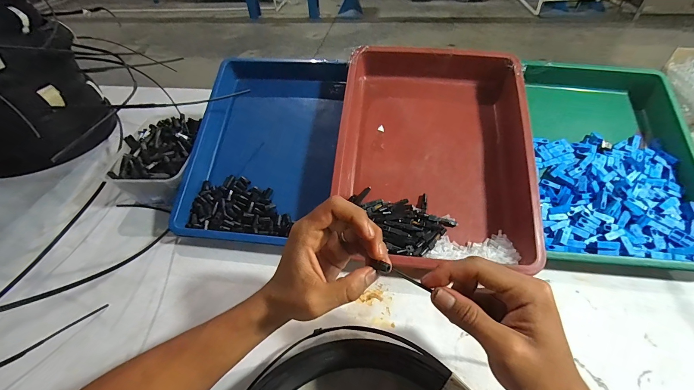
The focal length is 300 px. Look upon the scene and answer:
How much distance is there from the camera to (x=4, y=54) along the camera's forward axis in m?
0.434

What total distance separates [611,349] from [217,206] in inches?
20.53

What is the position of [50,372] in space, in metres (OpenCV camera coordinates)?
(-0.317, 0.190, 0.321)

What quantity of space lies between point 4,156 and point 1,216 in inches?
5.90

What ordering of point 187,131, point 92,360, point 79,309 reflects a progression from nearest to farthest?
point 92,360 < point 79,309 < point 187,131

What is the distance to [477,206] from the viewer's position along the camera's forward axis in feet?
1.411

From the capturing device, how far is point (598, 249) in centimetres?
38.0

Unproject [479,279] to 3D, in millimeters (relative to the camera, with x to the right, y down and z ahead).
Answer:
(99, 63, 224)

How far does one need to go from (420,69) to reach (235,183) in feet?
1.173

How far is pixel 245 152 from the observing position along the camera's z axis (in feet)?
1.621

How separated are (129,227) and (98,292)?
0.109 m

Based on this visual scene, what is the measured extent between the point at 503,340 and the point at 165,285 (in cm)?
39.2

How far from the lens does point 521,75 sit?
0.452 metres

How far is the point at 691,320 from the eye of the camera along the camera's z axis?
0.340m

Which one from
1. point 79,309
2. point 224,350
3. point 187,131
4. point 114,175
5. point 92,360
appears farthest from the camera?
point 187,131

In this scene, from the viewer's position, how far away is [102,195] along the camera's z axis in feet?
1.584

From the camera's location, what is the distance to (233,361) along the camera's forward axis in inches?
10.69

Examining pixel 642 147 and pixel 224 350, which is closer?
pixel 224 350

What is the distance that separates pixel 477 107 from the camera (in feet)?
1.629

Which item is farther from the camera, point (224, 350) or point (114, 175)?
point (114, 175)

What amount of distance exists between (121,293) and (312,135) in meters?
0.342

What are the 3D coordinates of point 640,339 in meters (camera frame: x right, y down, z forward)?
(0.324, 0.160, 0.331)

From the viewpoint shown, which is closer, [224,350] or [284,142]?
[224,350]
